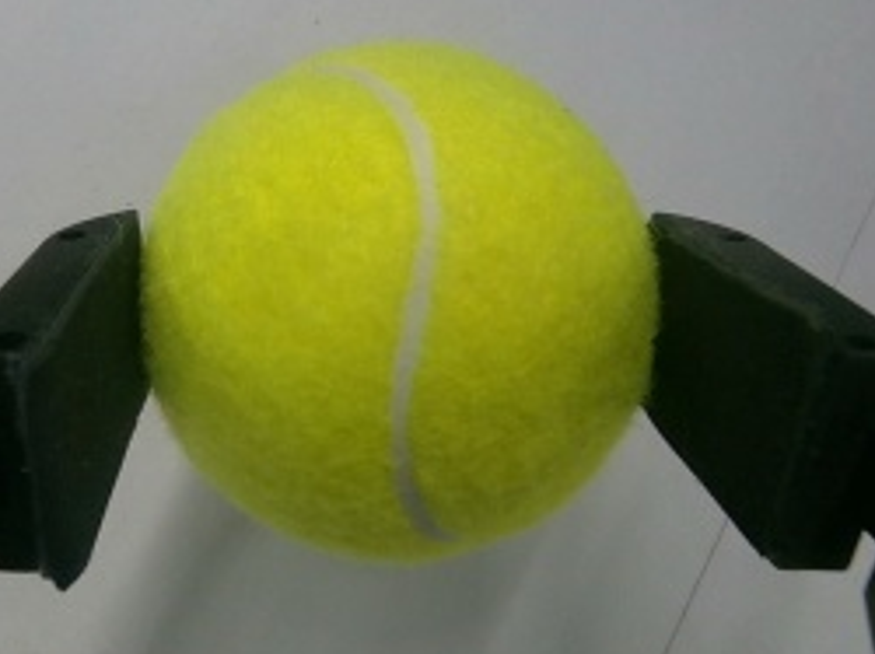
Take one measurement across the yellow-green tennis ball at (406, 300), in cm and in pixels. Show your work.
Physical size ≈ 6.4 cm
Edge pixels: (145, 300), (656, 300)
Size in pixels = 656 - 145 = 511 px
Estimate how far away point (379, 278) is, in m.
0.079
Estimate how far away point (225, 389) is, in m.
0.086
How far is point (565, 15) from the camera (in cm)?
19.0
